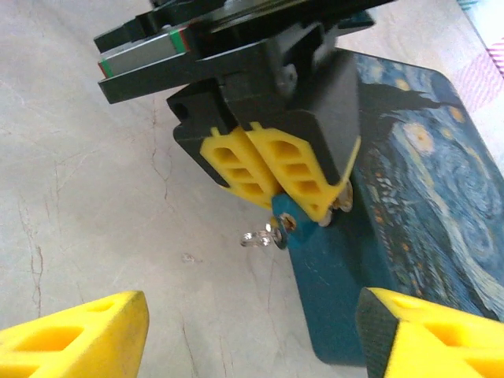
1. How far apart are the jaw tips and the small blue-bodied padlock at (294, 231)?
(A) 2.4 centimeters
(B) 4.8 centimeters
B
